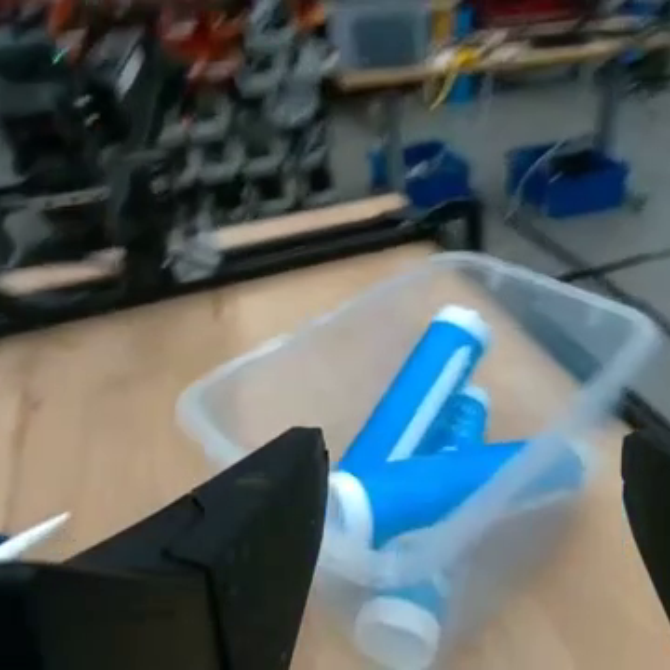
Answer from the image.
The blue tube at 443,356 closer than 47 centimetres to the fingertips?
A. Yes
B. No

A. Yes

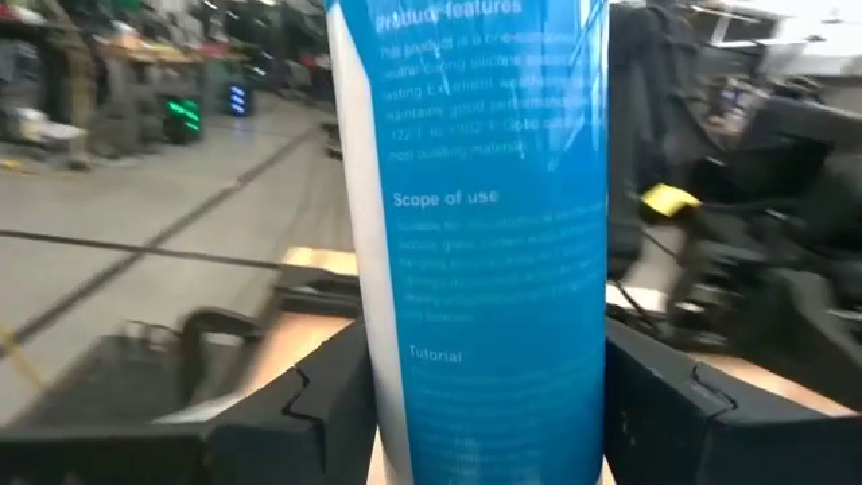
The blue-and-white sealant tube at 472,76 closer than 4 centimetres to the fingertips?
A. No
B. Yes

A. No

